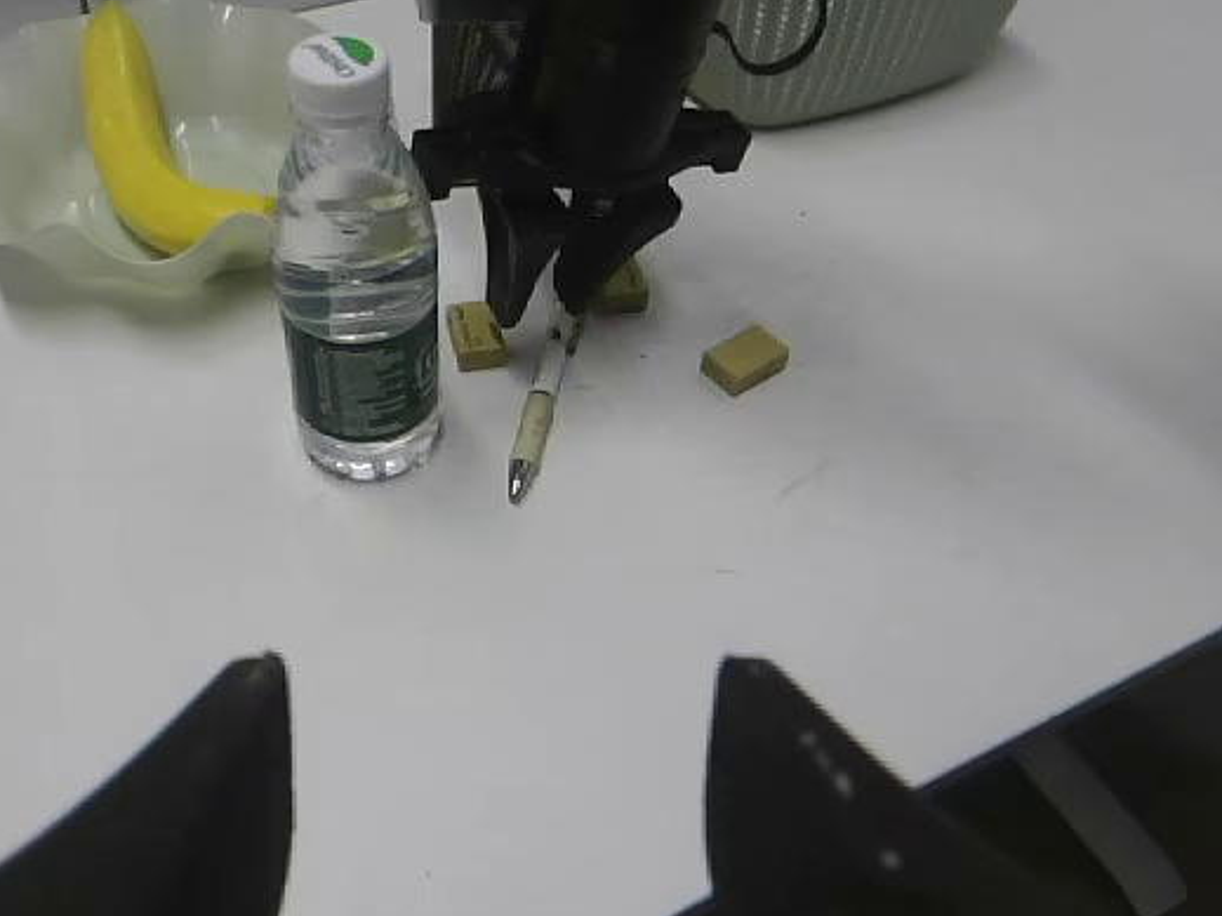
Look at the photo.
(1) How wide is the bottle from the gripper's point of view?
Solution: 2.1 inches
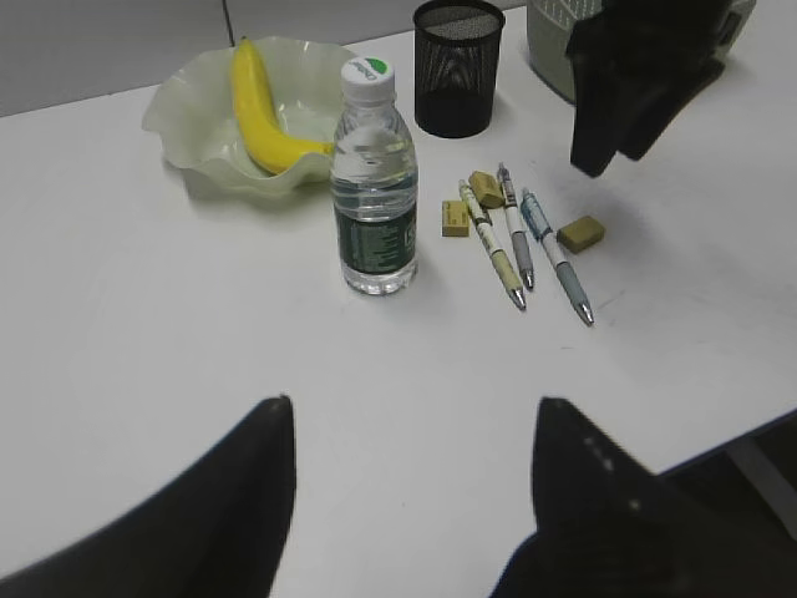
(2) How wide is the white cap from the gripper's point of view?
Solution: 1.2 inches
